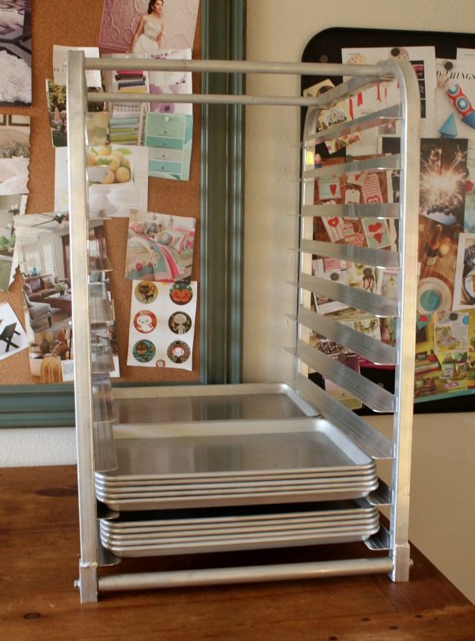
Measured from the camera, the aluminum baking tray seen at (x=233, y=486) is 6 ft away.
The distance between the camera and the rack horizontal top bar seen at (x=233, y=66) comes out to 6 ft.
